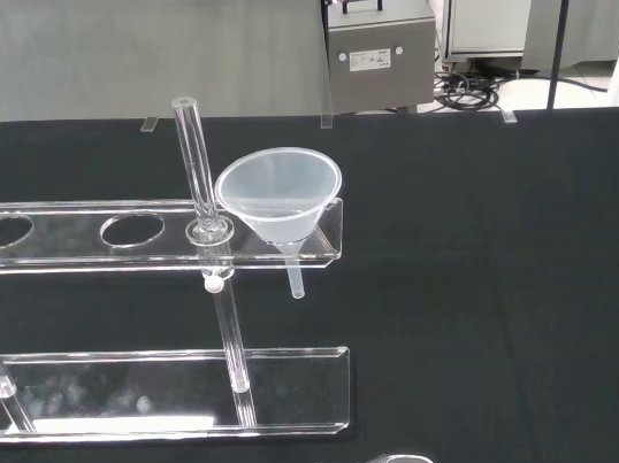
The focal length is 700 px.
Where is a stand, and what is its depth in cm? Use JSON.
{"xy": [138, 230], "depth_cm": 54.2}
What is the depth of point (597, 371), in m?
0.661
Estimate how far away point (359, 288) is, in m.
0.751
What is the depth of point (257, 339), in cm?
69.4
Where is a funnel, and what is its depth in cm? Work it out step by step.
Pixel: (280, 199)
Opposite edges: (259, 236), (339, 171)
Size in the image = √((339 − 259)² + (236 − 171)²) = 103 px
True size ≈ 7.3 cm
Distance = focal length × true size ÷ size in the image = 700 × 7.3 ÷ 103 = 49.6 cm
